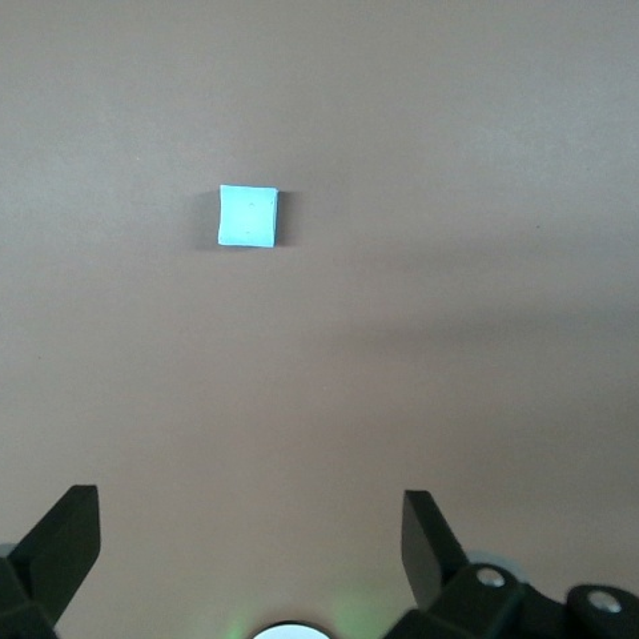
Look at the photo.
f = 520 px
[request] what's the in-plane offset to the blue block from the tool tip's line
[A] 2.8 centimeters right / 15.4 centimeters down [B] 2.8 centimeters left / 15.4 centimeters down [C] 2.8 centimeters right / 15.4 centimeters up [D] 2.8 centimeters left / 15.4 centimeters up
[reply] [D] 2.8 centimeters left / 15.4 centimeters up
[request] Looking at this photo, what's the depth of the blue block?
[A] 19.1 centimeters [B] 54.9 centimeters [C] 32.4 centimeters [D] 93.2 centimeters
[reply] [B] 54.9 centimeters
